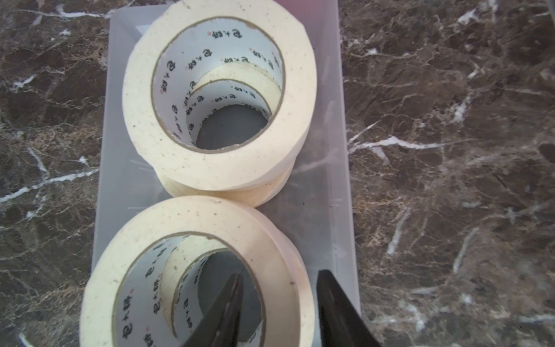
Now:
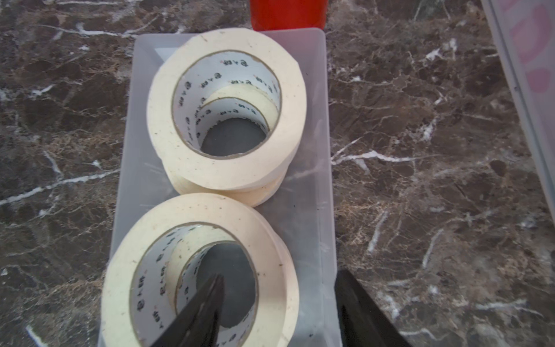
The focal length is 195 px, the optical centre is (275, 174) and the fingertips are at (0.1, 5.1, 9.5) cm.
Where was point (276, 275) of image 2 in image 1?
[286, 292]
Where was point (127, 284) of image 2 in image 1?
[108, 308]
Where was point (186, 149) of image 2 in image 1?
[170, 144]
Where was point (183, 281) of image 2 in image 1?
[180, 295]
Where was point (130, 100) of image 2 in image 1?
[107, 88]
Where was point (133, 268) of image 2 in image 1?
[115, 289]
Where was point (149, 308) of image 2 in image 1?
[138, 331]
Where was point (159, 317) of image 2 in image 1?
[152, 340]
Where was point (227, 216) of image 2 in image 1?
[223, 223]
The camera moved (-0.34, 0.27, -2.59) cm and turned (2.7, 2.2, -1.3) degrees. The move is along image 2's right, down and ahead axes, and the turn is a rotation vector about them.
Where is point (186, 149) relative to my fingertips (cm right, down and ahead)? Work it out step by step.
Same point in image 1: (170, 144)
Lens distortion: small
With the camera's turn undone = (170, 144) rotated by (-2.7, -2.2, 1.3) degrees = (161, 150)
Disparity in x = 161 - 186 = -25 px
Pixels from centre = 161 - 275 = -114 px
Depth = (focal length × move right - pixels from centre × move ahead) / disparity = (195 × (-0.34) - (-114) × (-2.59)) / (-25) = (-66.3 - 295.26) / (-25) = -361.56 / (-25) = 14.5 cm
Right of the camera = (x - centre x) × depth / focal length = (186 - 275) × 14.5 / 195 = -6.6 cm
Down from the camera = (y - centre y) × depth / focal length = (149 - 174) × 14.5 / 195 = -1.9 cm
From the fingertips = (right, down, depth) - fingertips = (-6.6, -1.9, 14.5) - (0.1, 5.1, 9.5) = (-6.7, -7.0, 5.0) cm
Between the fingers? no
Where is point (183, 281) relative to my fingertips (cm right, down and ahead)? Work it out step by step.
Same point in image 1: (180, 295)
Lens distortion: small
With the camera's turn undone = (180, 295) rotated by (-2.7, -2.2, 1.3) degrees = (164, 308)
Disparity in y = 308 - 281 = 27 px
Pixels from centre = 308 - 174 = 134 px
Depth = (focal length × move down - pixels from centre × move ahead) / disparity = (195 × 0.27 - 134 × (-2.59)) / 27 = (52.65 - (-347.06)) / 27 = 399.71 / 27 = 14.8 cm
Right of the camera ≈ -7.0 cm
Down from the camera ≈ 7.6 cm
From the fingertips = (right, down, depth) - fingertips = (-7.0, 7.6, 14.8) - (0.1, 5.1, 9.5) = (-7.1, 2.5, 5.3) cm
Between the fingers? no
